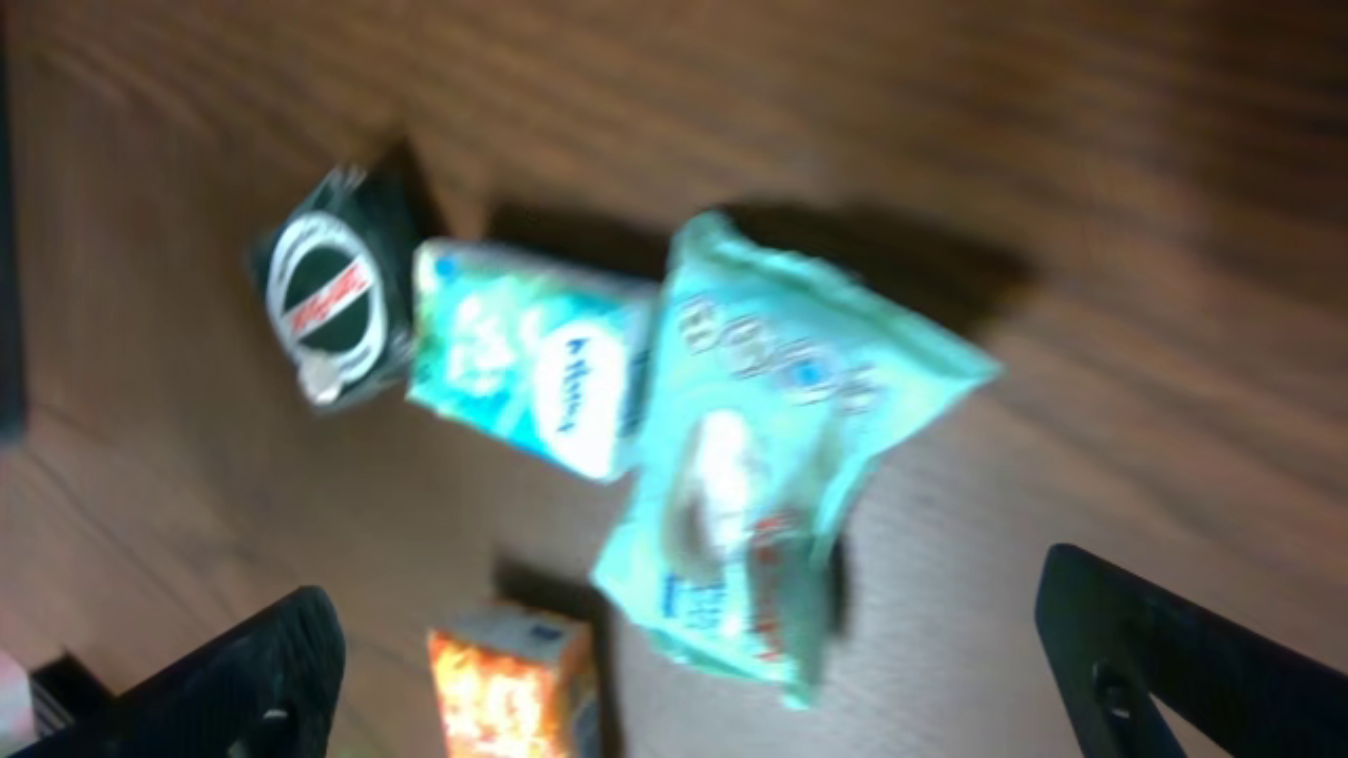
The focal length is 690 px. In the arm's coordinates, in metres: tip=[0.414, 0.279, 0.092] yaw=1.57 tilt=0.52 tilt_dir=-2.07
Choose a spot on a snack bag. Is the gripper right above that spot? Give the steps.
Snack bag: pixel (512, 655)
Where the gripper would land: (807, 475)
Offset right in the picture: about -0.092 m
Offset up in the picture: about -0.076 m
Picture right, in the arm's axes = (cos(yaw), sin(yaw)) = (cos(1.57), sin(1.57)) = (0.001, 1.000)
Picture up, in the arm's axes = (-sin(yaw), cos(yaw)) = (-1.000, 0.001)
Move = offset right * picture right + offset up * picture up = -0.092 * (0.001, 1.000) + (-0.076) * (-1.000, 0.001) = (0.076, -0.092) m
New position = tip + move = (0.414, 0.279) + (0.076, -0.092) = (0.490, 0.187) m
Length of the move = sqrt(0.076^2 + (-0.092)^2) = 0.119 m
Lined up (within 0.02 m)? 0.119 >= 0.02, so no
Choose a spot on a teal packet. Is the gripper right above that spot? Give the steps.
Teal packet: pixel (803, 371)
Where the gripper would land: (807, 475)
Offset right in the picture: about 0.000 m
Offset up in the picture: about 0.025 m
Picture right, in the arm's axes = (cos(yaw), sin(yaw)) = (cos(1.57), sin(1.57)) = (0.001, 1.000)
Picture up, in the arm's axes = (-sin(yaw), cos(yaw)) = (-1.000, 0.001)
Move = offset right * picture right + offset up * picture up = 0.000 * (0.001, 1.000) + 0.025 * (-1.000, 0.001) = (-0.025, 0.000) m
New position = tip + move = (0.414, 0.279) + (-0.025, 0.000) = (0.389, 0.279) m
Length of the move = sqrt((-0.025)^2 + 0.000^2) = 0.025 m
Lined up (within 0.02 m)? 0.025 >= 0.02, so no
